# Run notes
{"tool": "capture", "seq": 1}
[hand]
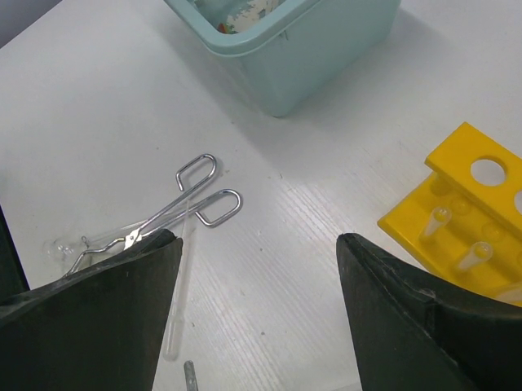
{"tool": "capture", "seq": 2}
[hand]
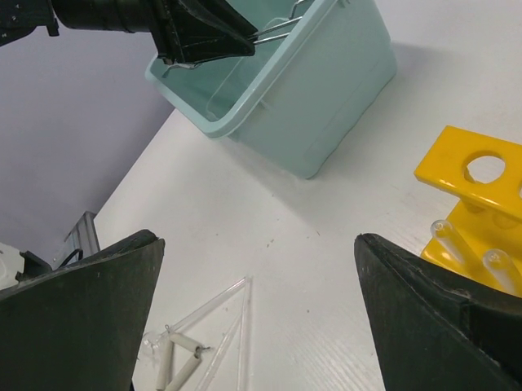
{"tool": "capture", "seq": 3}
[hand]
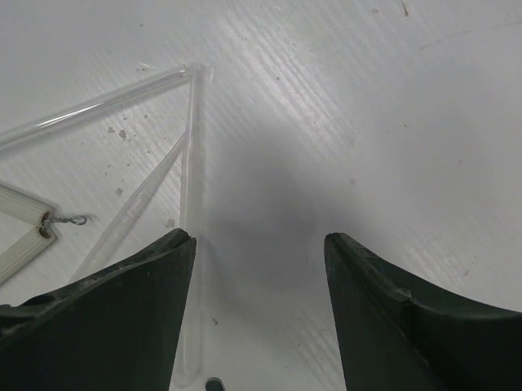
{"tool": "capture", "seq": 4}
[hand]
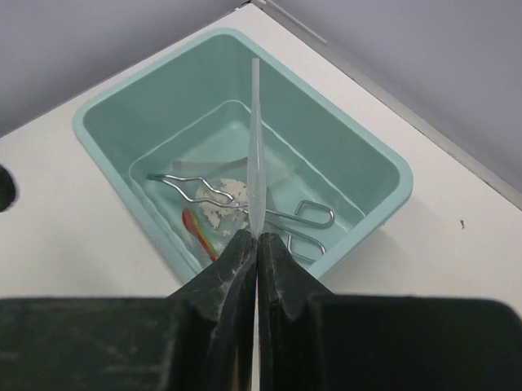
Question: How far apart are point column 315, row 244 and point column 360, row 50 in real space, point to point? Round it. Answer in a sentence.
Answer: A string stretched from point column 315, row 244 to point column 360, row 50 would measure 34cm.

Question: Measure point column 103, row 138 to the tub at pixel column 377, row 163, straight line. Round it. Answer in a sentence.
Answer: A string stretched from point column 103, row 138 to the tub at pixel column 377, row 163 would measure 29cm.

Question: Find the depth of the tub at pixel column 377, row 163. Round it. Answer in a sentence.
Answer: The distance between the lens and the tub at pixel column 377, row 163 is 33cm.

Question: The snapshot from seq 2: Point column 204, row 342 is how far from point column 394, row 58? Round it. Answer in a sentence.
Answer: The estimated distance from point column 204, row 342 to point column 394, row 58 is 38cm.

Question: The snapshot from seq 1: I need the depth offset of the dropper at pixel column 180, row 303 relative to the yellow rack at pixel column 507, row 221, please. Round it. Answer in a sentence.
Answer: The depth of the dropper at pixel column 180, row 303 exceeds that of the yellow rack at pixel column 507, row 221 by 13cm.

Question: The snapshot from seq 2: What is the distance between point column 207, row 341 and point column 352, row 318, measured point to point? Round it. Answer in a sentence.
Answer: The distance from point column 207, row 341 to point column 352, row 318 is 18cm.

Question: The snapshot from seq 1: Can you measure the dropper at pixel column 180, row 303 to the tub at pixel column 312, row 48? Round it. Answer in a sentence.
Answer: A string stretched from the dropper at pixel column 180, row 303 to the tub at pixel column 312, row 48 would measure 27cm.

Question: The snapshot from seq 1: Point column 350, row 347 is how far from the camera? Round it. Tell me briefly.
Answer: The depth of point column 350, row 347 is 30cm.

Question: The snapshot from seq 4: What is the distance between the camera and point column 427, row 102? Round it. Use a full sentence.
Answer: The camera's distance to point column 427, row 102 comes out to 51cm.

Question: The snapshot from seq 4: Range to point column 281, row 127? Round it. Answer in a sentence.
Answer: Seen from the camera, point column 281, row 127 lies at a depth of 44cm.

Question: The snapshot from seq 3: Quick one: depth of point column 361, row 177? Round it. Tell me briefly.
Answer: Measured from the camera, point column 361, row 177 is 16cm away.

